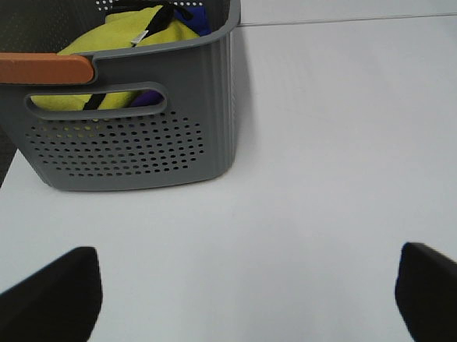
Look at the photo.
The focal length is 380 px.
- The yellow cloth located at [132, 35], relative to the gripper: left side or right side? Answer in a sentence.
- The yellow cloth lies to the gripper's left.
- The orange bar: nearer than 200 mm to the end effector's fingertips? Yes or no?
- No.
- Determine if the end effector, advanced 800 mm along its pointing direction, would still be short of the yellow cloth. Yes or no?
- No.
